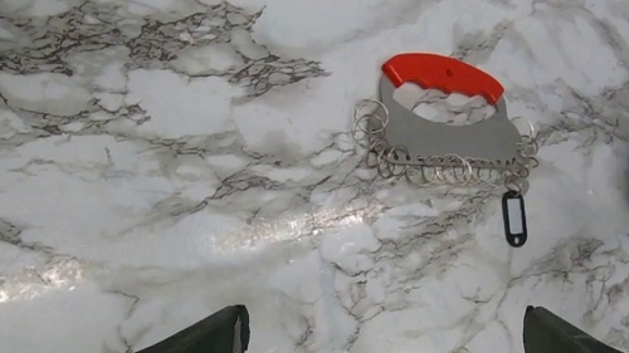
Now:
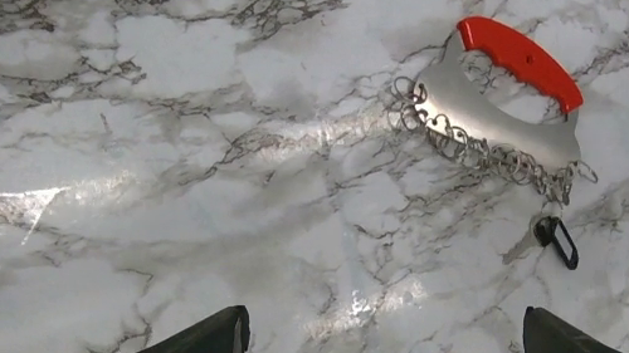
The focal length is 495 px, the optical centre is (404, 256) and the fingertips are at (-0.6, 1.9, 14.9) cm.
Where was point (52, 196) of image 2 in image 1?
[50, 218]
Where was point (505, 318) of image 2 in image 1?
out of view
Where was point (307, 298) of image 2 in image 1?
[286, 329]
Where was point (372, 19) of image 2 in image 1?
[350, 87]
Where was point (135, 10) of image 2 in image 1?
[145, 64]
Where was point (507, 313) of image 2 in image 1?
out of view
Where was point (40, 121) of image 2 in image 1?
[49, 150]
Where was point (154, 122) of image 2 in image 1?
[153, 158]
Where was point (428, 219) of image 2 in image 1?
[398, 261]
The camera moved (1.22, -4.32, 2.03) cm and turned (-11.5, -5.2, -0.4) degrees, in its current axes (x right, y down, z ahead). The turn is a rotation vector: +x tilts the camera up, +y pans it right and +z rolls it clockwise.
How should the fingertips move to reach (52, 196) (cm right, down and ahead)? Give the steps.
Same point in image 1: (50, 218)
Lens distortion: small
With the camera's turn undone = (50, 218) rotated by (11.5, 5.2, 0.4) degrees = (104, 118)
Parallax in y = 118 - 196 = -78 px
Pixels from centre = 118 - 256 = -138 px
Depth = (focal length · move down - pixels from centre · move ahead) / parallax = (495 · (-4.32) - (-138) · 2.03) / (-78) = (-2138.4 - (-280.14)) / (-78) = -1858.26 / (-78) = 23.8 cm
Right of the camera ≈ -17.2 cm
Down from the camera ≈ -2.9 cm
Offset = (right, down, depth) - fingertips = (-17.2, -2.9, 23.8) - (-0.6, 1.9, 14.9) = (-16.6, -4.8, 8.9) cm
Would the fingertips close on that exact spot? no
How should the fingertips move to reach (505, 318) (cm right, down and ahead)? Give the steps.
Same point in image 1: out of view, so can't triangulate
Depth ≈ 36.6 cm
Right of the camera = (x - centre x) · depth / focal length = (505 - 404) · 36.6 / 495 = 7.5 cm
Down from the camera = (y - centre y) · depth / focal length = (318 - 256) · 36.6 / 495 = 4.6 cm
Offset = (right, down, depth) - fingertips = (7.5, 4.6, 36.6) - (-0.6, 1.9, 14.9) = (8.1, 2.7, 21.7) cm
Would the fingertips close on that exact spot? no
